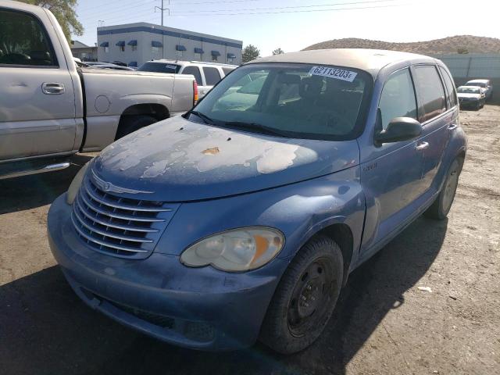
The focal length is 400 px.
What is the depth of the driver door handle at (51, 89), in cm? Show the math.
Opposite edges: (41, 88), (64, 88)
Physical size ≈ 25.3 cm
Size in the image = 64 − 41 = 23 px
Distance from the camera = focal length × physical size ÷ size in the image = 400 × 25.3 ÷ 23 = 440.0 cm
